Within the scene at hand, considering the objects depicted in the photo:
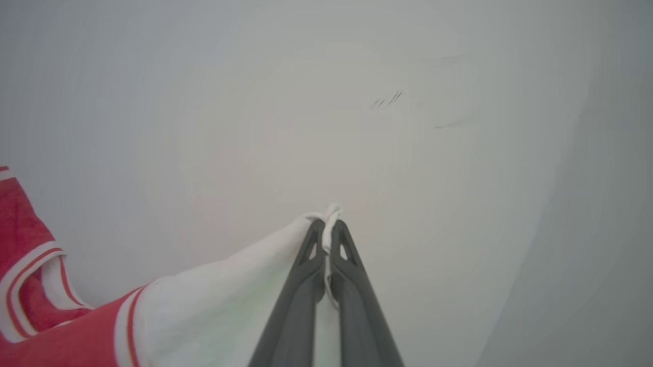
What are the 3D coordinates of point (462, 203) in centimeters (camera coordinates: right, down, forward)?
(17.7, 2.6, 32.7)

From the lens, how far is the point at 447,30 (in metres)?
0.294

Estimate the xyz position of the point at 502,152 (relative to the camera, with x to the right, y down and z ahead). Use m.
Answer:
(0.219, -0.039, 0.310)

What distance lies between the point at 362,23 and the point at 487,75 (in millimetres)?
164

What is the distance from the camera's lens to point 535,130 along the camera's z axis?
305mm

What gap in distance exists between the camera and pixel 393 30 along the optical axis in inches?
12.17

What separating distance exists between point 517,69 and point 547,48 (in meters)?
0.044

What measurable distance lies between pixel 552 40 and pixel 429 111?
166 millimetres

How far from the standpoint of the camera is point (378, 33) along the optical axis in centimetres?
31.3

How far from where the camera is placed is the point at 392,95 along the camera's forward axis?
0.310 meters

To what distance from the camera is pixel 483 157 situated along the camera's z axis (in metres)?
0.311

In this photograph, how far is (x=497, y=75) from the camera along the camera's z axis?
0.953 feet

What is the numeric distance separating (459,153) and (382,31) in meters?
0.180

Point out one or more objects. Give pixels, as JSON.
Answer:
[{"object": "white sleeve", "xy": [219, 301]}]

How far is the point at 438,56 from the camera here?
0.295 m
